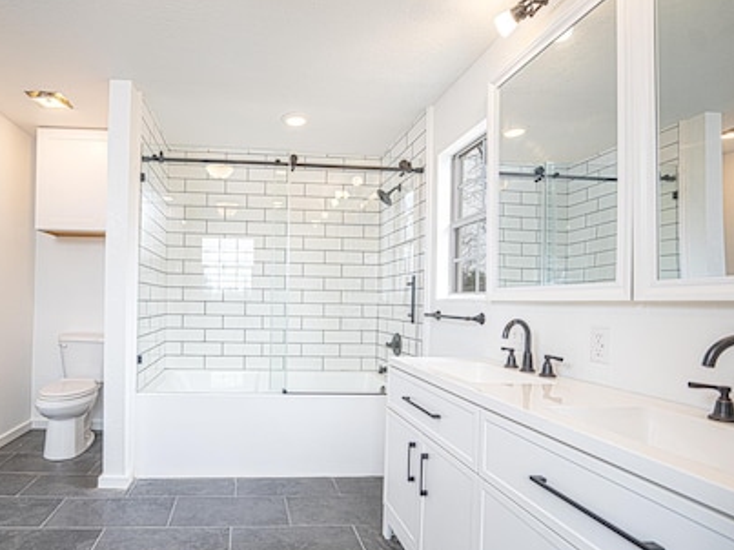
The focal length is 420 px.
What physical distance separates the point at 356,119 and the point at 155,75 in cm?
135

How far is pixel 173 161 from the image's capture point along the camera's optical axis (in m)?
2.65

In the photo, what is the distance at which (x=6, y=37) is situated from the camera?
5.94ft

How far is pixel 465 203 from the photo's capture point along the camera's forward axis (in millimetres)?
2632

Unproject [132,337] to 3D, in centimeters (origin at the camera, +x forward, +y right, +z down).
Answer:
(235, -145, 39)

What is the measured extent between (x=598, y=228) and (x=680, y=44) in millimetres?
533

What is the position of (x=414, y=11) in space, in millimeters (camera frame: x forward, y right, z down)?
(1947, 167, -1118)

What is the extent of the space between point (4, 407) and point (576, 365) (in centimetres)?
357

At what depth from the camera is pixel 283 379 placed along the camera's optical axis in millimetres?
2910

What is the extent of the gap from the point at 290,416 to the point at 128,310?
4.02 ft

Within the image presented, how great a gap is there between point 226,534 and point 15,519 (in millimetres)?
1080

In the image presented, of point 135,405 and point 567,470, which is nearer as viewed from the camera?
point 567,470

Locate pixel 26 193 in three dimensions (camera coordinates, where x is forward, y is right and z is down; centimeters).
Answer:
(292, -271, -65)

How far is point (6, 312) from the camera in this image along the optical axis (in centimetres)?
264

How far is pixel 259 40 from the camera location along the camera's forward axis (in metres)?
2.04

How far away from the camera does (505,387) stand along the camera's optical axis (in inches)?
58.2

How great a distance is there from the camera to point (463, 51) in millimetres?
2305

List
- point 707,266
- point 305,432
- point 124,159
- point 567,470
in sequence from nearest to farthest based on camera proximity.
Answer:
1. point 567,470
2. point 707,266
3. point 124,159
4. point 305,432

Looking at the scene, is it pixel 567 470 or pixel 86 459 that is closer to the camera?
pixel 567 470

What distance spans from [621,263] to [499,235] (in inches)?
26.5

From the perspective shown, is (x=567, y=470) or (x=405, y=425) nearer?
(x=567, y=470)

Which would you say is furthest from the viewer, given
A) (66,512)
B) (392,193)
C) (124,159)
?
(392,193)

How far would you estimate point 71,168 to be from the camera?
2.81 m
